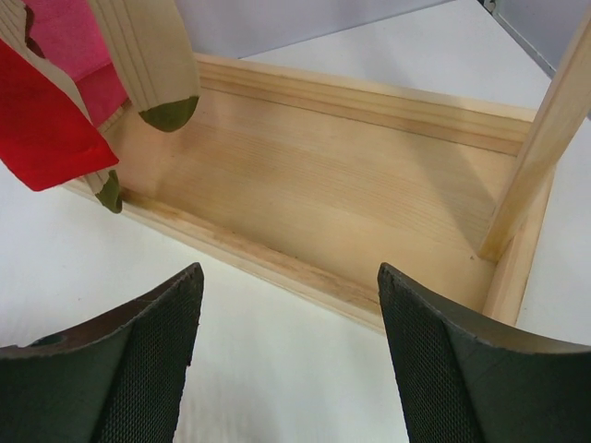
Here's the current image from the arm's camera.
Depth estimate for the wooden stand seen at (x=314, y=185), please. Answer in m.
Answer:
0.388 meters
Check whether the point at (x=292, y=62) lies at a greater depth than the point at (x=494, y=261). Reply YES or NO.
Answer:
YES
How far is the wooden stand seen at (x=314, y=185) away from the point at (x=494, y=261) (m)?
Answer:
0.185 meters
